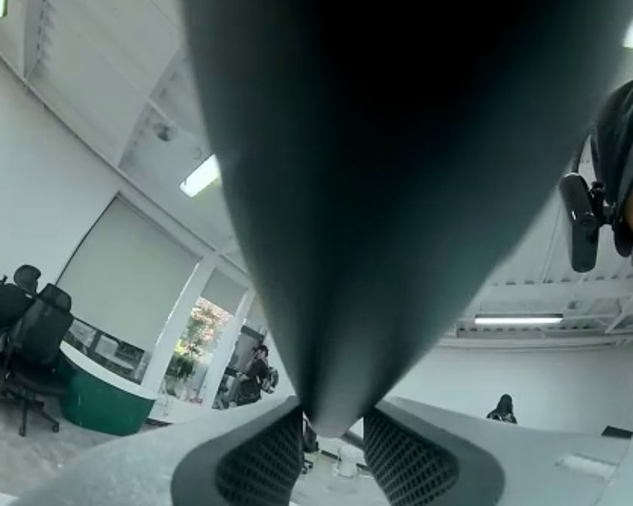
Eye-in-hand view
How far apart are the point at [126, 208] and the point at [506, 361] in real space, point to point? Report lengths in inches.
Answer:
249.3 in
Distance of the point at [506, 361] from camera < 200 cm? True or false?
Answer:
False
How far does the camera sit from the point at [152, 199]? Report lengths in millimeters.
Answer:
2775 mm
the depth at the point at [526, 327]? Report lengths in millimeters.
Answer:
2944 mm
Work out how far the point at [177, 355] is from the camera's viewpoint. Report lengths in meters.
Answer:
2.908 m
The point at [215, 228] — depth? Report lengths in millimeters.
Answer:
3320 mm
